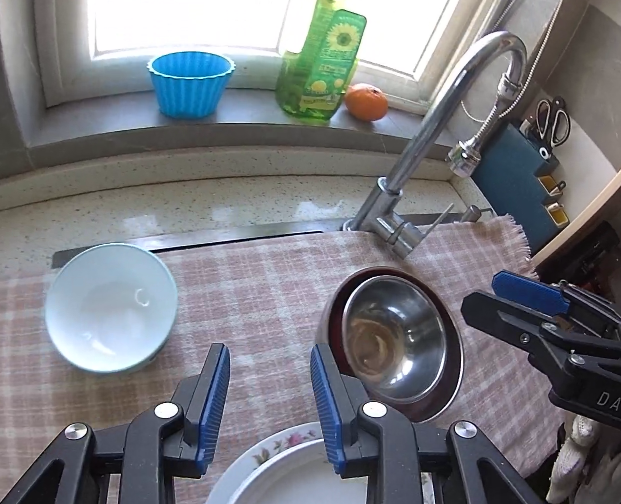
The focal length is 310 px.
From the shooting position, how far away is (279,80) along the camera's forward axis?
0.41 meters

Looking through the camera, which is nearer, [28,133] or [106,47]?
[28,133]

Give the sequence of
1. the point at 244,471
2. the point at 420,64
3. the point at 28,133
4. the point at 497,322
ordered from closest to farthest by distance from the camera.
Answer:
the point at 497,322 → the point at 244,471 → the point at 28,133 → the point at 420,64

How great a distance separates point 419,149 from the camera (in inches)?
12.12

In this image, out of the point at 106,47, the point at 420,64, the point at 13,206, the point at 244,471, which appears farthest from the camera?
the point at 420,64

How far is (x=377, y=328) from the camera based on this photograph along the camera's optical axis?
10.78 inches

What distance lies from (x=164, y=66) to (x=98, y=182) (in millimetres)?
185

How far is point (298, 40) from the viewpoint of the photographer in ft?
1.12

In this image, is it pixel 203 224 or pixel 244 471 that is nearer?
pixel 244 471

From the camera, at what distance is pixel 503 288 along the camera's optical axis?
0.591ft

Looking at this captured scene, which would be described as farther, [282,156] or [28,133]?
[282,156]

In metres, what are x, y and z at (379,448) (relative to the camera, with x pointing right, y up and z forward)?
(0.018, -0.047, 0.063)

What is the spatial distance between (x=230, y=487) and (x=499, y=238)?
0.59m

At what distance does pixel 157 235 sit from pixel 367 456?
13.69 inches

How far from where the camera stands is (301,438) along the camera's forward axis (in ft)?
0.70

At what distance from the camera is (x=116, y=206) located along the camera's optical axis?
0.34 metres

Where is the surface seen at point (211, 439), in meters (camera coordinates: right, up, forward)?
(-0.026, -0.051, 0.070)

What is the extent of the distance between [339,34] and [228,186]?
0.26 m

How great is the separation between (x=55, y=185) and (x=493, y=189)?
0.79 meters

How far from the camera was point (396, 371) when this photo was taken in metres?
0.26

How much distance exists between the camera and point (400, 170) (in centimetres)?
33.5

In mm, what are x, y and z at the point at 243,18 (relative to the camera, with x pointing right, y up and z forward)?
(-88, 366, 367)

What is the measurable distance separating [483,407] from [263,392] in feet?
0.94
